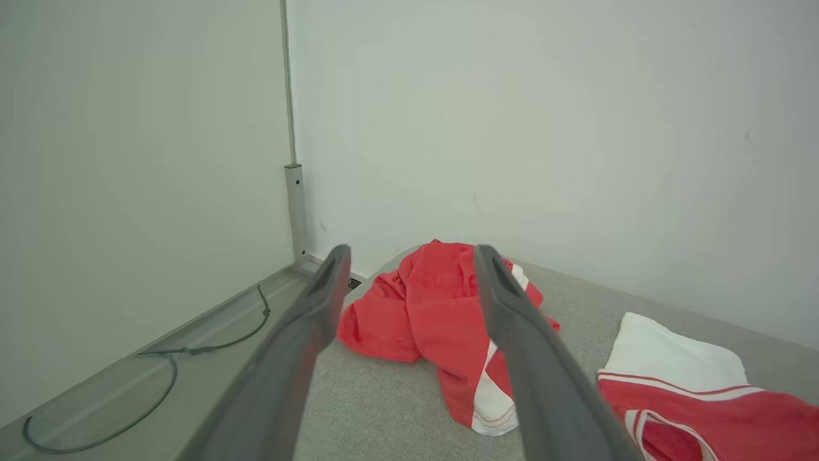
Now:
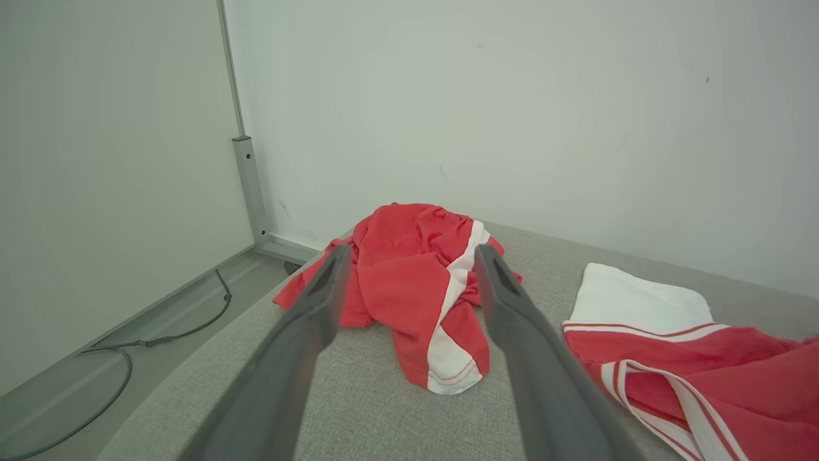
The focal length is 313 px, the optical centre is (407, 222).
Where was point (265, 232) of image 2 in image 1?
[305, 252]
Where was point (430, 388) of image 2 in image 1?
[473, 428]
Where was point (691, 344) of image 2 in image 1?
[722, 404]
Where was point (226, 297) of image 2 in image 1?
[265, 312]
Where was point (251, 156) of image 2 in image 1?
[300, 182]
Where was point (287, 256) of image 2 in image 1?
hidden
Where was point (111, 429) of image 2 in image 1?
[156, 431]
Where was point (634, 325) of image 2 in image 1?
[668, 381]
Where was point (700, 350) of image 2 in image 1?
[731, 412]
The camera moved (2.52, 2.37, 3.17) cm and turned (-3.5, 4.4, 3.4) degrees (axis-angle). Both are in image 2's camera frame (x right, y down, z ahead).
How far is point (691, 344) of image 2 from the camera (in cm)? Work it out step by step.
Same point in image 1: (722, 404)
Lens distortion: too large to triangulate
Depth by eye: about 24.5 cm
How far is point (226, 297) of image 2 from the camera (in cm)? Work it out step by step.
Same point in image 1: (265, 312)
Lens distortion: small
With the camera's turn undone = (265, 312) rotated by (3.5, -4.4, -3.4) degrees = (243, 304)
Disparity in x = 243 - 226 = 17 px
Pixels from centre = 243 - 407 = -164 px
Depth = (focal length * move right - pixels from centre * move ahead) / disparity = (313 * 2.52 - (-164) * 3.17) / 17 = (788.76 - (-519.88)) / 17 = 1308.64 / 17 = 77.0 cm
